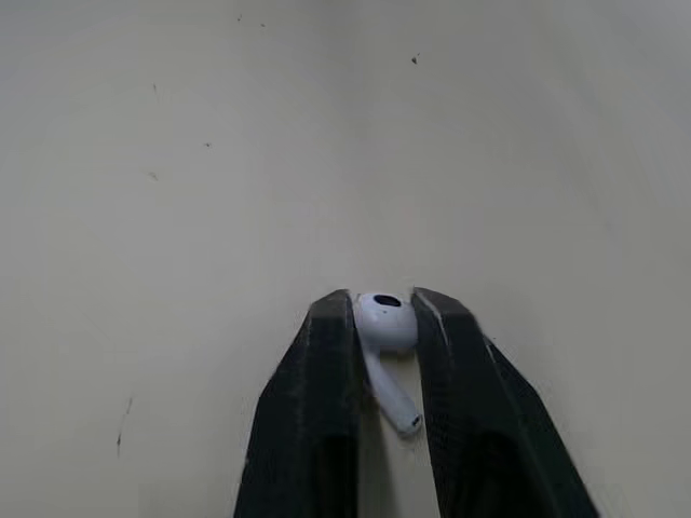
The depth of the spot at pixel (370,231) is one hundred thirteen millimetres.
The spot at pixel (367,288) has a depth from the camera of one hundred four millimetres.
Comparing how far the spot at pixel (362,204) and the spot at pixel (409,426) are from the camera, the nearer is the spot at pixel (409,426).
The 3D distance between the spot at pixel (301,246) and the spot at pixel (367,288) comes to twenty millimetres.
